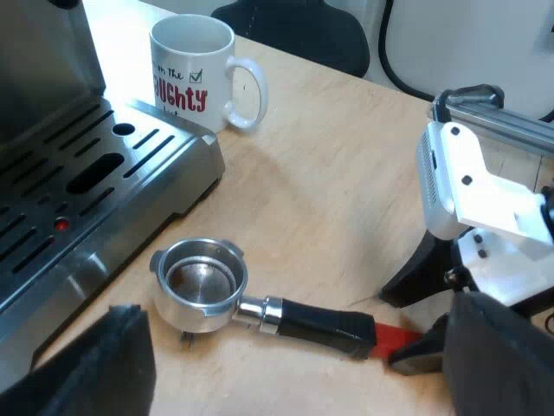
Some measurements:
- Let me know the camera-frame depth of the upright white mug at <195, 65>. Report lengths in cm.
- Approximately 48.4 cm.
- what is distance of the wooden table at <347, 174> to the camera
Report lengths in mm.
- Approximately 532 mm.
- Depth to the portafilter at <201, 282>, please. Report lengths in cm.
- Approximately 36.0 cm.
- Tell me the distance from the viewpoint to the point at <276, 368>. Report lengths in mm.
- Approximately 371 mm.
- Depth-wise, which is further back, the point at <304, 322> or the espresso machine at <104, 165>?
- The espresso machine at <104, 165>.
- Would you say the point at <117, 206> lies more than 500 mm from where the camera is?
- No.
